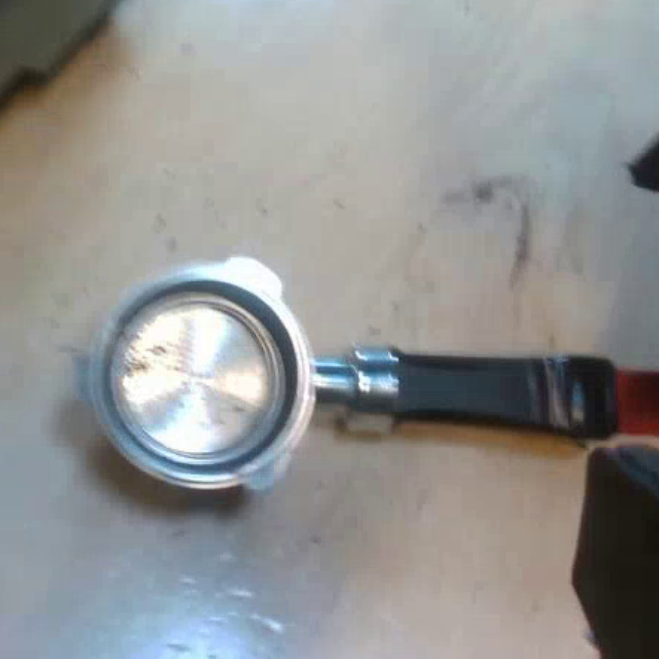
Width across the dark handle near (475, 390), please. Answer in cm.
2.0 centimeters
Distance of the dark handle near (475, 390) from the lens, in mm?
275 millimeters
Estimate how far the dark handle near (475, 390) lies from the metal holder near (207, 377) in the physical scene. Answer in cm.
8.2 centimeters
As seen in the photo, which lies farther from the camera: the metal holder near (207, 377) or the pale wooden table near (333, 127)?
The pale wooden table
